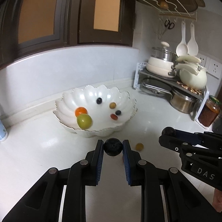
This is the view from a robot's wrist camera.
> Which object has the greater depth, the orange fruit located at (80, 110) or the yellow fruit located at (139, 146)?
orange fruit
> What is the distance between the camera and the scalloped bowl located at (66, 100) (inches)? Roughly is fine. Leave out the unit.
15
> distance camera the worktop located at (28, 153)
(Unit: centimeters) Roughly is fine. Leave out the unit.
23
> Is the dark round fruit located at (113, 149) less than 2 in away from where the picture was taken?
Nope.
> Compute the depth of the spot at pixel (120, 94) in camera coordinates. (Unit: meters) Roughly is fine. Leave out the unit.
0.43
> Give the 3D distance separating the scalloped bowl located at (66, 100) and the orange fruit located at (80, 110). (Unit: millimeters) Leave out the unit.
91
